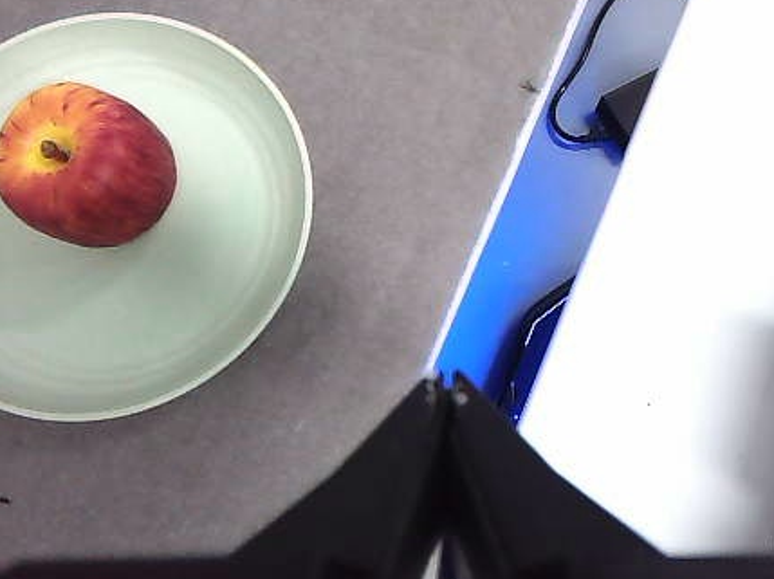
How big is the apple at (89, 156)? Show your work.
Actual size: about 6.7 cm
Edge pixels: (50, 234), (118, 99)
Size in the image = sqrt((118 - 50)^2 + (234 - 99)^2) = 151 px
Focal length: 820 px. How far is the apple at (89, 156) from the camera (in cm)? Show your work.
Depth = focal length * actual size / size in the image = 820 * 6.7 / 151 = 36.4 cm
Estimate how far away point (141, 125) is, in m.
0.382
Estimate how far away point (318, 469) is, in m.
0.379
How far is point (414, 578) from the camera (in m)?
0.097
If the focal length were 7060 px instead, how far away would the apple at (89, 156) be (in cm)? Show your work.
Depth = focal length * actual size / size in the image = 7060 * 6.7 / 151 = 313.3 cm
